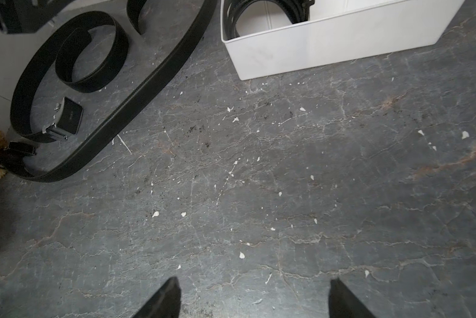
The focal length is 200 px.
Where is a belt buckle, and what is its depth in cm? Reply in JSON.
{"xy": [63, 128], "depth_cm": 41.3}
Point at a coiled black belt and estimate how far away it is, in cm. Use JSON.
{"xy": [61, 49], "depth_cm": 47.7}
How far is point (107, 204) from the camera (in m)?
0.364
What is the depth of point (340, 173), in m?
0.287
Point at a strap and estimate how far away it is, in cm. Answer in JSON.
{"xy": [132, 105], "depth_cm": 38.9}
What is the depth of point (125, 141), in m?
0.394
